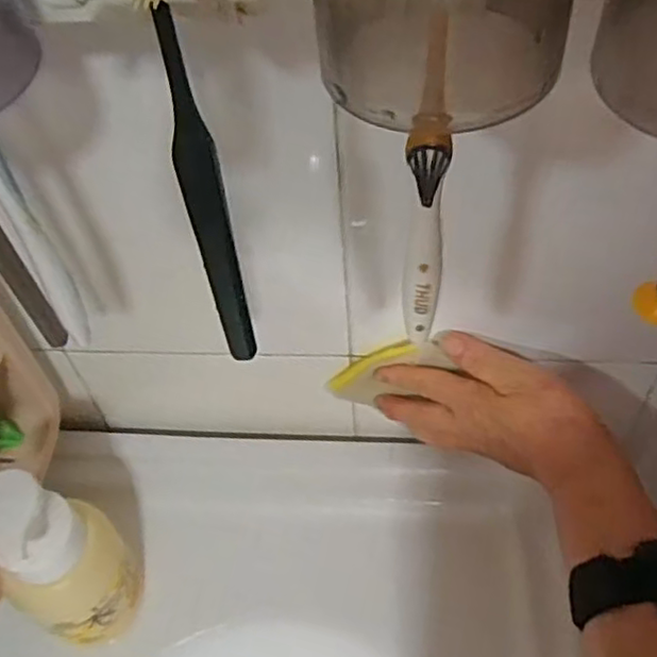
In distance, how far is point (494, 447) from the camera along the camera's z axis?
42.2 centimetres

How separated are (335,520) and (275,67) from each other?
12.72 inches

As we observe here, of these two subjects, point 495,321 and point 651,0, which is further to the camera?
point 495,321

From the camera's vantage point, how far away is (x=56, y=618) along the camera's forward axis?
407mm

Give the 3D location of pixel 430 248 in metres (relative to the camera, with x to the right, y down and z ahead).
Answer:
(0.038, -0.030, 0.261)

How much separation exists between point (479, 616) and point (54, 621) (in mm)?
265

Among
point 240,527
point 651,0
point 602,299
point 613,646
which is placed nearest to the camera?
point 651,0

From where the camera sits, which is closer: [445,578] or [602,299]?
[602,299]

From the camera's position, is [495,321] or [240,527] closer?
[495,321]

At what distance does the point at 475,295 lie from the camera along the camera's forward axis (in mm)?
412

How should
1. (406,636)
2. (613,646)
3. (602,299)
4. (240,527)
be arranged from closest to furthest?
(613,646) → (602,299) → (406,636) → (240,527)

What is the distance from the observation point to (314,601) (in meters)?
0.477

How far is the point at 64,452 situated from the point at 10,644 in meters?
0.135

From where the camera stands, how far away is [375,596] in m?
0.476

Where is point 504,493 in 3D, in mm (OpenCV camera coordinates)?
(125, 117, 504)

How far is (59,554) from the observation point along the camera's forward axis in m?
0.381

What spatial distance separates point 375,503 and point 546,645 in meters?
0.140

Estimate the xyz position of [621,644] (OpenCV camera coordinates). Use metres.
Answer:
(0.133, 0.144, 0.325)

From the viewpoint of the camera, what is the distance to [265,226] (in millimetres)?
374

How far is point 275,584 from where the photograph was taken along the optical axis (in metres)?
0.487

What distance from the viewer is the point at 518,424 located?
1.308ft

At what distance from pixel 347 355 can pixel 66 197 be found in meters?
0.201

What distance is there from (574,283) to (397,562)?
0.742 ft
